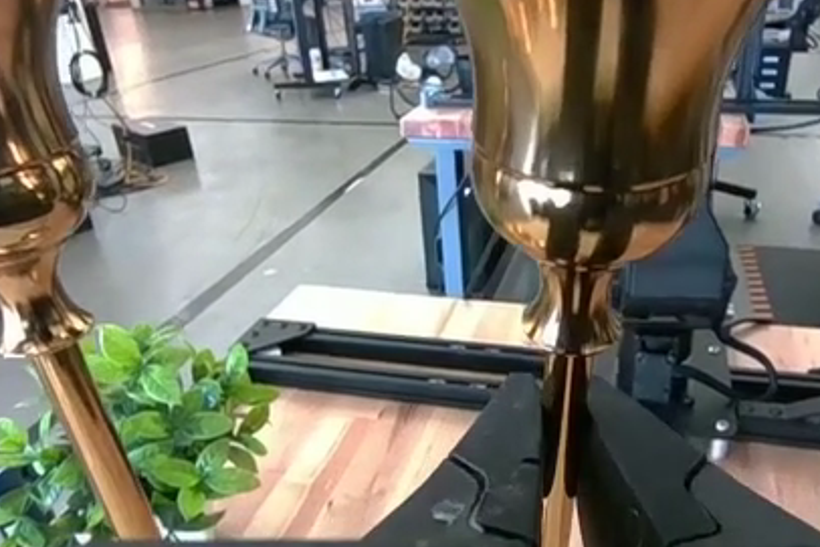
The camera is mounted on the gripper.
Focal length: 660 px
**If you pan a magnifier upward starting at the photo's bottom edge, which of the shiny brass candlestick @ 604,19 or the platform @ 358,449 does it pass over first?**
The platform.

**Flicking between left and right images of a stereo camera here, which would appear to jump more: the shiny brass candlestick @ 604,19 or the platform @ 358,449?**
The shiny brass candlestick.

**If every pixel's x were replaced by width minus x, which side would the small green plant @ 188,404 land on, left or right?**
Right.

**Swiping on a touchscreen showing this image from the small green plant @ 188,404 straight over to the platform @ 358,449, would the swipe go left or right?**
Right.

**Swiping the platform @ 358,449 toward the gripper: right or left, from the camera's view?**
Right.

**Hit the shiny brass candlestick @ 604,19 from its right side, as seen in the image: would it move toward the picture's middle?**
Yes.

